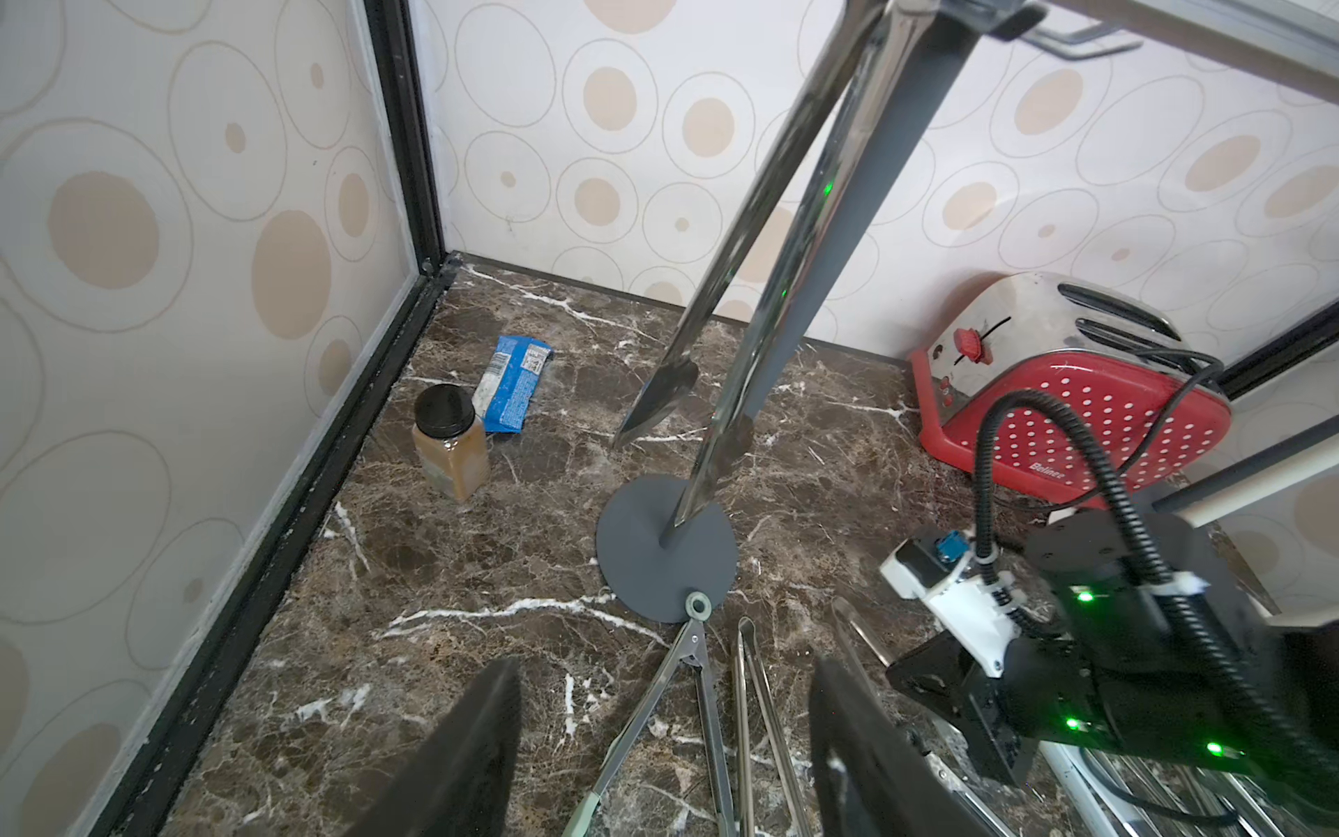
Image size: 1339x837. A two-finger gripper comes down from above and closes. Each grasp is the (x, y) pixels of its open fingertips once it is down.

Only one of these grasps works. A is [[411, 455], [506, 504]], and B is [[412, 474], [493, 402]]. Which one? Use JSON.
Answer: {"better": "B", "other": "slips"}

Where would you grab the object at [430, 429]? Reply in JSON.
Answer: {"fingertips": [[410, 421], [492, 438]]}

